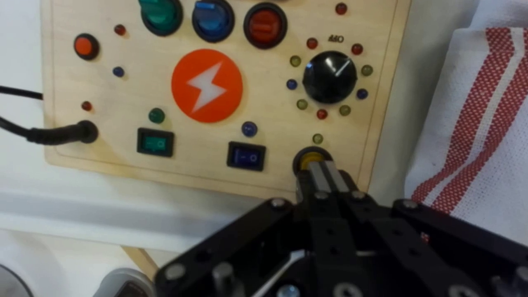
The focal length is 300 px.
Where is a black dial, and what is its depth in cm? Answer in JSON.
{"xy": [331, 73], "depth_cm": 14.9}
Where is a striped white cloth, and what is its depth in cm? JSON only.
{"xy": [468, 169], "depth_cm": 14.8}
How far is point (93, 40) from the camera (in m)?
0.166
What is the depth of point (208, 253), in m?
0.094
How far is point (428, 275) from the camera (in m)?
0.078
